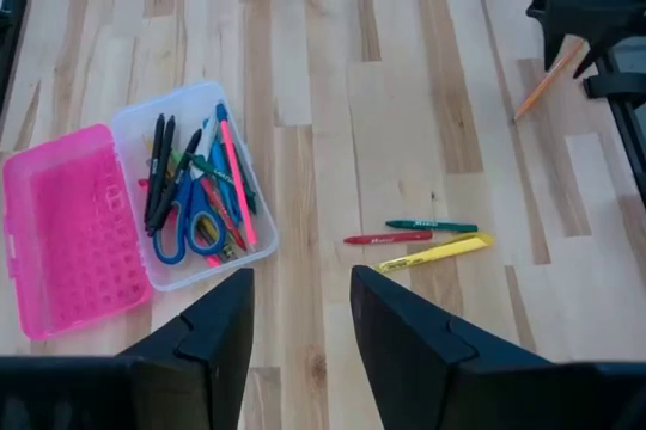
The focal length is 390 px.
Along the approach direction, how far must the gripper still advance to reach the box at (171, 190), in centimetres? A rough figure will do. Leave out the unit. 30
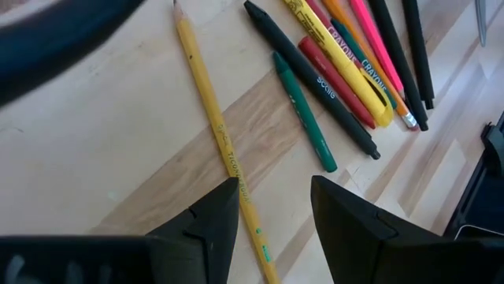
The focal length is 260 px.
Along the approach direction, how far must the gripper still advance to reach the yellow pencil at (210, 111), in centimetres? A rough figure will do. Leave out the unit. 4
